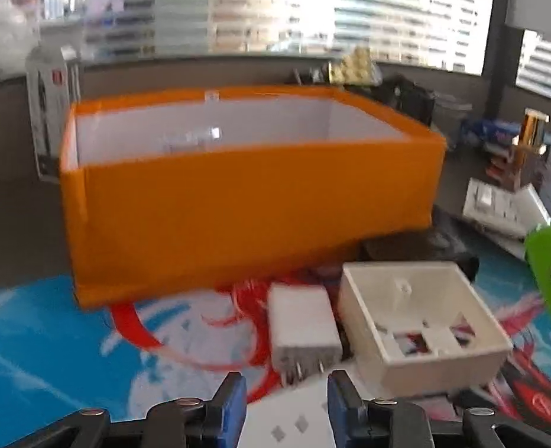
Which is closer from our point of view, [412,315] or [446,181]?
[412,315]

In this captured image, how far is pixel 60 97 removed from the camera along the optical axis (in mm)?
414

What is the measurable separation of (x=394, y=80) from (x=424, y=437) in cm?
59.2

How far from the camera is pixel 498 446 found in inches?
2.74

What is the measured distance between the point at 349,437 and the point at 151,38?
51.1 centimetres

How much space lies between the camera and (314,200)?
298mm

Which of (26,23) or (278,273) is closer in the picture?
(278,273)

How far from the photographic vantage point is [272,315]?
25.7cm

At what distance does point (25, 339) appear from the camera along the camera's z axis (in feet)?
0.810

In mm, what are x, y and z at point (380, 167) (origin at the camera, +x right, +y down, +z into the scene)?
(74, -41, 308)

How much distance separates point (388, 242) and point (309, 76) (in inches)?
11.90

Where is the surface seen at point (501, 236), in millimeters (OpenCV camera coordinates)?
(229, 8, 407)

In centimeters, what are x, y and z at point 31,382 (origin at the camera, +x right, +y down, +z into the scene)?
(-14.4, 8.8, 21.7)

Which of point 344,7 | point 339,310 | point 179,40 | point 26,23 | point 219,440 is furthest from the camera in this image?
point 344,7

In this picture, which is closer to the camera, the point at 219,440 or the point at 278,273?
the point at 219,440

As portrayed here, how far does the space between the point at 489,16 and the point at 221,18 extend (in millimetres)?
462

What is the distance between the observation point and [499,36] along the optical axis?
659 mm

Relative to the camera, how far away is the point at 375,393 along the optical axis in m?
0.222

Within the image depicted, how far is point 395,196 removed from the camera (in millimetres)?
324

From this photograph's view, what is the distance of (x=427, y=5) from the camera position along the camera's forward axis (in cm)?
59.3

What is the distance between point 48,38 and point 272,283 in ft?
1.239

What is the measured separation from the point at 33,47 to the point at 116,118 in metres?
0.170

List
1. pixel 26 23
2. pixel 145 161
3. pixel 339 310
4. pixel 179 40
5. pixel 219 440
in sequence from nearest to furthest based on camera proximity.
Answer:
pixel 219 440 < pixel 145 161 < pixel 339 310 < pixel 26 23 < pixel 179 40
